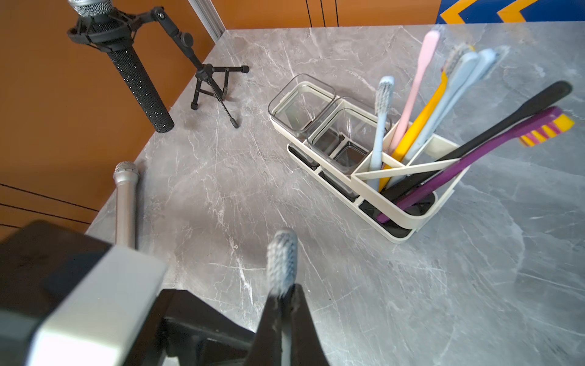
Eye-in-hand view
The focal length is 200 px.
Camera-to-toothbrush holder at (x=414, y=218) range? Approx. 17 centimetres
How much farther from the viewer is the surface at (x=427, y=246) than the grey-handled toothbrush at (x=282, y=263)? Approx. 17 centimetres
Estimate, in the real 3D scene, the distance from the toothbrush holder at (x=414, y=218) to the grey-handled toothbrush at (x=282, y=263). Approx. 14 centimetres
